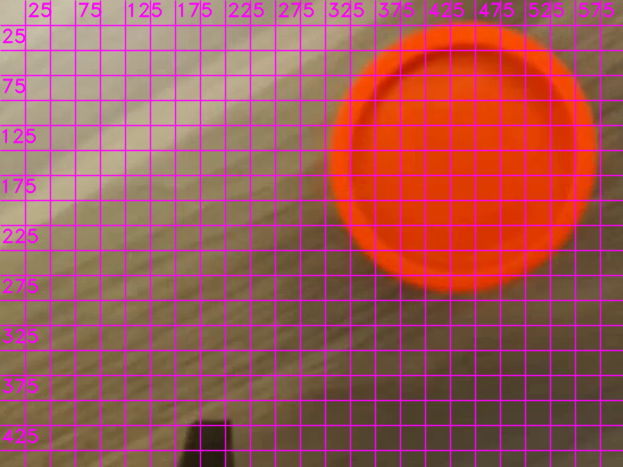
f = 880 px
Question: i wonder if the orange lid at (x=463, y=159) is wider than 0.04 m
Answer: Yep.

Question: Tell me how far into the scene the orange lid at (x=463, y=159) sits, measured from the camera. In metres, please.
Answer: 0.170 m.

